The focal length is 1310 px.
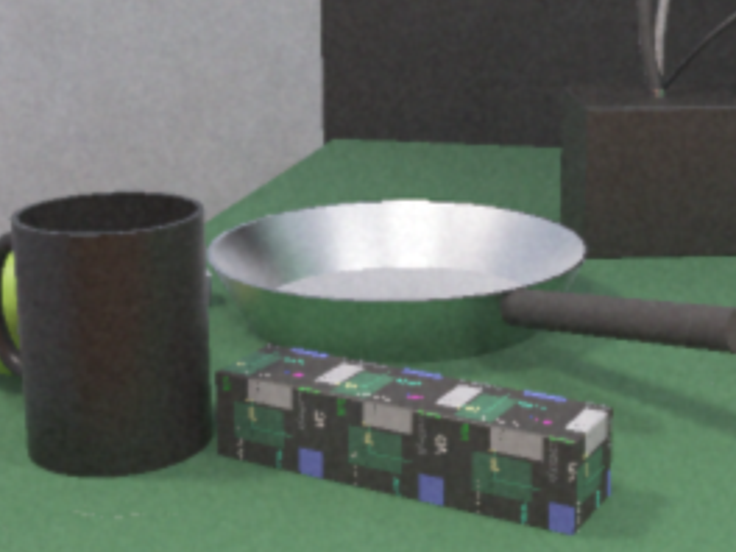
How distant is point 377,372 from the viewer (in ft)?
2.062

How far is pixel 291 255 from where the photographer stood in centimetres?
91.6

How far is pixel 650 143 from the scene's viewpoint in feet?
3.079

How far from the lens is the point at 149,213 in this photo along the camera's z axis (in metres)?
0.678

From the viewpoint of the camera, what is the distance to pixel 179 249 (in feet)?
2.026

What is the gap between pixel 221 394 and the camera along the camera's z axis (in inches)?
25.10

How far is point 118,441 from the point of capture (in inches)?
24.60

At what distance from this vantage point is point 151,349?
2.029 ft
